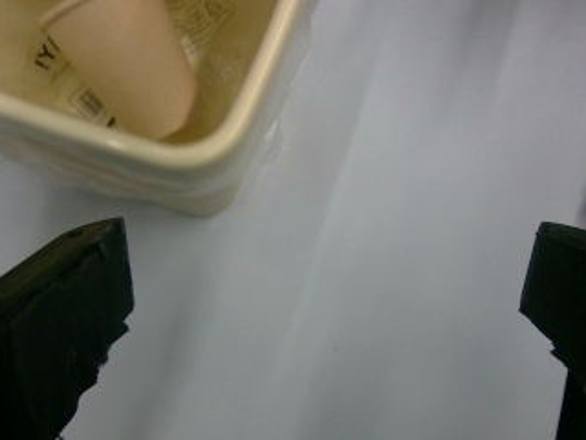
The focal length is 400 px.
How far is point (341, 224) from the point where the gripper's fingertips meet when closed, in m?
0.184

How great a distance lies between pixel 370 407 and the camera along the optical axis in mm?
275

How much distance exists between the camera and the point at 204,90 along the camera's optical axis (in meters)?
0.288

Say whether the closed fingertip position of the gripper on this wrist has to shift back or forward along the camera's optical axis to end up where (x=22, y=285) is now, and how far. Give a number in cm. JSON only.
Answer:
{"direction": "back", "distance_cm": 5.1}

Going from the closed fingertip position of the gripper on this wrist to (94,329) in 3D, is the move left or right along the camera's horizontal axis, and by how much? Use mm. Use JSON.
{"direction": "left", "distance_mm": 46}

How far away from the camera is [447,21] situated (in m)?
0.340

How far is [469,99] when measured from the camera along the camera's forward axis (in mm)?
330

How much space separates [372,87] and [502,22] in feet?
0.463

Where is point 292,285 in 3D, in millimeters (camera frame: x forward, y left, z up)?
(282, 1, -46)

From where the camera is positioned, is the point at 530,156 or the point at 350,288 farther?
the point at 530,156

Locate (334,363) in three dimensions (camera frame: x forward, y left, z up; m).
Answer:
(0.277, -0.029, -0.100)

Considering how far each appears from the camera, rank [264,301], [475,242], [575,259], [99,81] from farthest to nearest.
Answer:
[475,242] > [264,301] > [99,81] > [575,259]

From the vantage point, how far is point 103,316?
0.076 metres

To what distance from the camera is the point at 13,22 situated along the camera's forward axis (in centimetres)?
21.8

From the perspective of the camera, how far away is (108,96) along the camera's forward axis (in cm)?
22.9

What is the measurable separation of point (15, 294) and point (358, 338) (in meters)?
0.250

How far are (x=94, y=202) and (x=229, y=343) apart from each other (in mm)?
135

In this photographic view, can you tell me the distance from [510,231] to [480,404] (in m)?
0.132

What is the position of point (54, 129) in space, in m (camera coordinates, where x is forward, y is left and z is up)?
(0.139, 0.085, 0.032)

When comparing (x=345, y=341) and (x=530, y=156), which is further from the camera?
(x=530, y=156)

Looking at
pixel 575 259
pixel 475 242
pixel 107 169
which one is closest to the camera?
pixel 575 259

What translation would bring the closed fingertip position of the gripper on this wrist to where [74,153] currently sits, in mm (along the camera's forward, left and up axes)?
(41, 94, 34)

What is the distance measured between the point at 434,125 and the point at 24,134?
0.917ft

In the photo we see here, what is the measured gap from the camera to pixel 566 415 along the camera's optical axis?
303 mm

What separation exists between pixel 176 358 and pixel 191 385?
20mm

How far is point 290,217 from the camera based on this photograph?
29.1 centimetres

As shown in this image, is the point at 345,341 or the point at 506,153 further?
the point at 506,153
